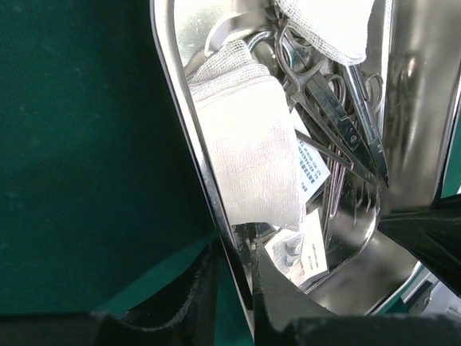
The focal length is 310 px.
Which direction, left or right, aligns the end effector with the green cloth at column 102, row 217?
My answer: left.
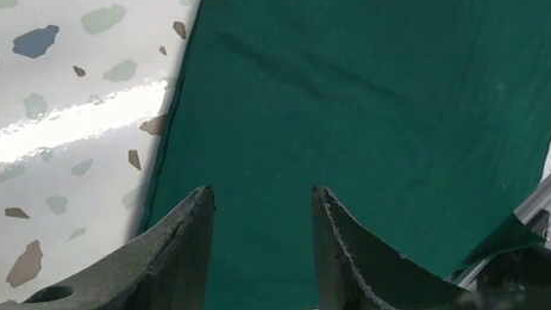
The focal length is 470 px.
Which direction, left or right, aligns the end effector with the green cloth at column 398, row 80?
My answer: right.
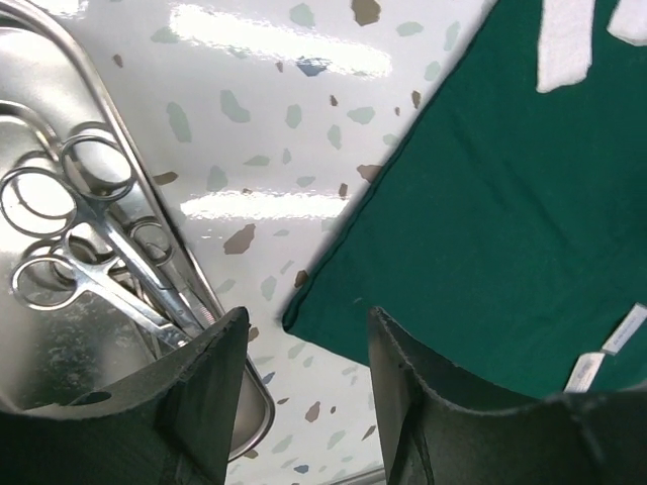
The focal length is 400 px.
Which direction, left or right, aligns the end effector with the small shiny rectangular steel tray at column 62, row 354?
My answer: left.
